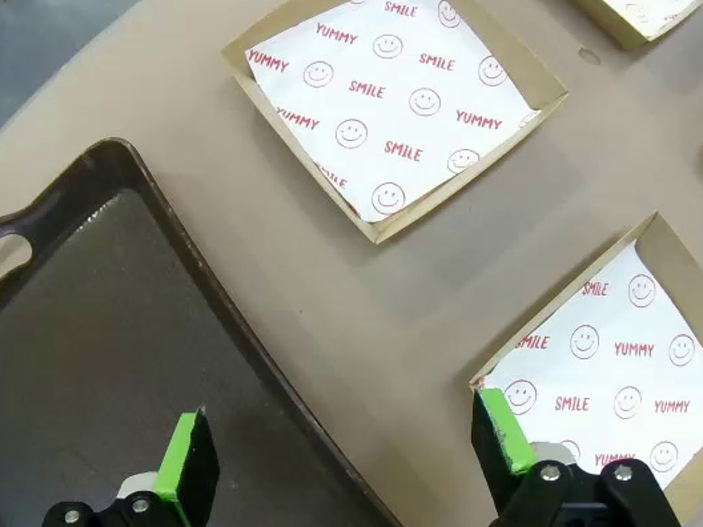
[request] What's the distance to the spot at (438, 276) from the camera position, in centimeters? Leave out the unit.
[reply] 25.1
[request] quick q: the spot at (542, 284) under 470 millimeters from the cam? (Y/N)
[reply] Y
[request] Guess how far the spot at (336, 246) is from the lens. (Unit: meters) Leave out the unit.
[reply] 0.258
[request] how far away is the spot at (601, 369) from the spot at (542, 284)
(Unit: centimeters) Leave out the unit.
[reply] 5.6
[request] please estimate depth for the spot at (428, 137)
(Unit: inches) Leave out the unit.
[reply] 10.0
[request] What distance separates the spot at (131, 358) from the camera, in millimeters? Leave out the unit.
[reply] 251
